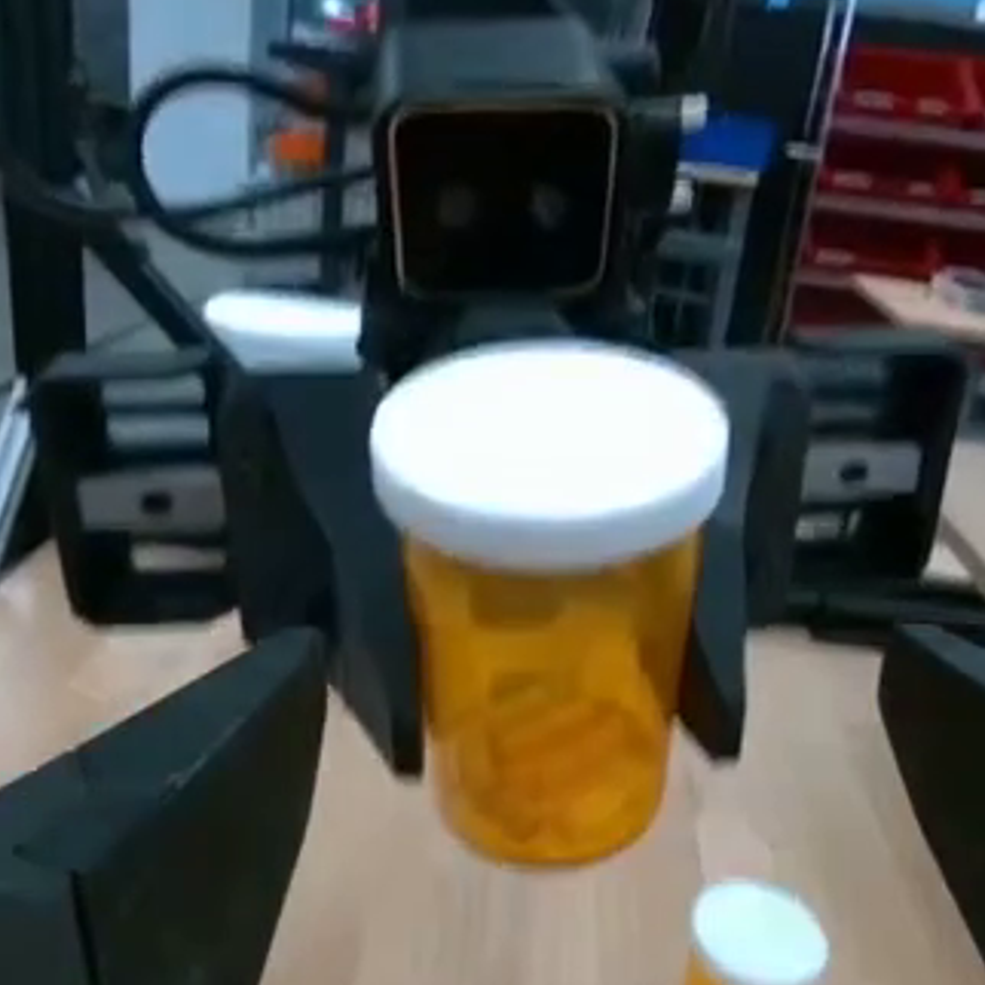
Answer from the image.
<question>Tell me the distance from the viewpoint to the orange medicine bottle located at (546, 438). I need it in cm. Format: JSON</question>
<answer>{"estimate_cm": 12.6}</answer>
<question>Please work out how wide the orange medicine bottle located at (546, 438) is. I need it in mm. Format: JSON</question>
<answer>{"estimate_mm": 37}</answer>
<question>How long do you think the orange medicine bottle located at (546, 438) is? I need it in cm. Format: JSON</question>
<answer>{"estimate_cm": 7.7}</answer>
